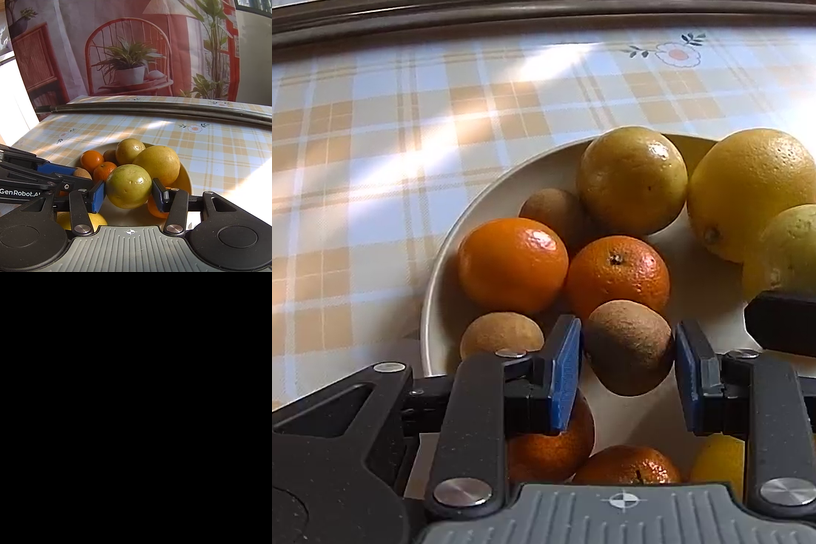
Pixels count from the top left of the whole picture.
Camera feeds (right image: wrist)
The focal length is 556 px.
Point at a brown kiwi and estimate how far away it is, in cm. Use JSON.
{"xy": [630, 357], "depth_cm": 14.4}
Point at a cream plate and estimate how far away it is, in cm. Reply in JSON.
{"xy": [436, 290], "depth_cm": 18.4}
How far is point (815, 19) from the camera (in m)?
0.435
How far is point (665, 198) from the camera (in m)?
0.215
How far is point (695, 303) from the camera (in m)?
0.219
